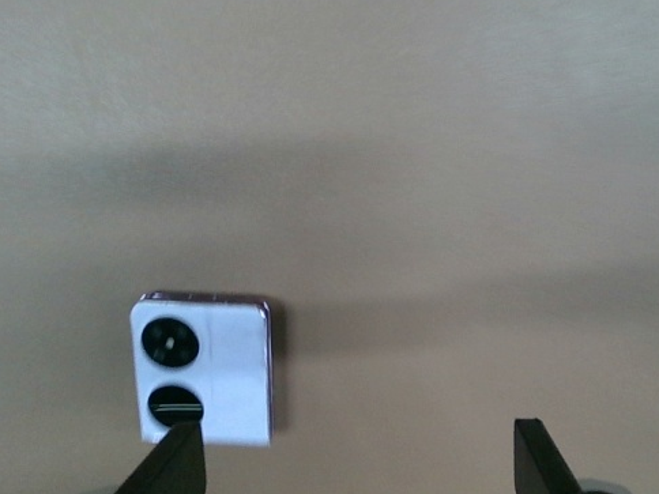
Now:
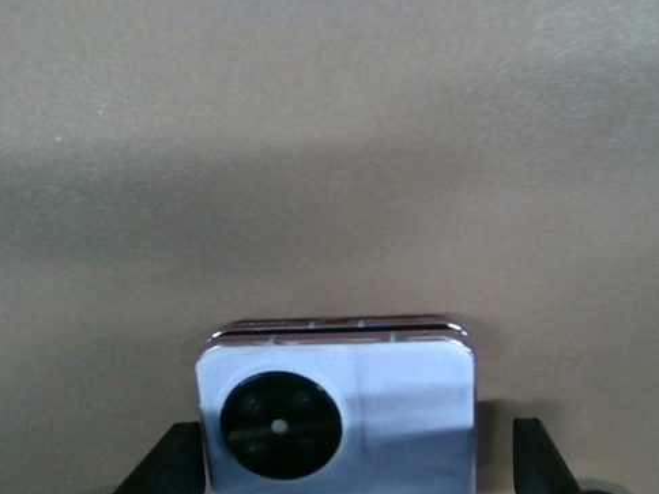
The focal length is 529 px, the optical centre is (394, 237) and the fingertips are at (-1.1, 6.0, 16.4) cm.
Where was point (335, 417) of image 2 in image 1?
[196, 339]
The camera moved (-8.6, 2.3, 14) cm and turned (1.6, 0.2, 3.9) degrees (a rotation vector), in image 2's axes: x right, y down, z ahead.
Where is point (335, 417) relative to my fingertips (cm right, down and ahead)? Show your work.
Match in image 1: (196, 339)
Lens distortion: small
Corrected for the turn = (196, 339) rotated by (-1.6, -0.2, -3.9) degrees = (201, 368)
Parallax in x = 201 - 335 = -134 px
Pixels from centre = 201 - 394 = -193 px
Depth = (focal length * move right - pixels from centre * move ahead) / parallax = (529 * (-8.6) - (-193) * 14) / (-134) = (-4549.4 - (-2702)) / (-134) = -1847.4 / (-134) = 13.8 cm
Right of the camera = (x - centre x) * depth / focal length = (335 - 394) * 13.8 / 529 = -1.5 cm
Down from the camera = (y - centre y) * depth / focal length = (417 - 237) * 13.8 / 529 = 4.7 cm
From the fingertips = (right, down, depth) - fingertips = (-1.5, 4.7, 13.8) - (-1.1, 6.0, 16.4) = (-0.4, -1.3, -2.6) cm
Between the fingers? maybe
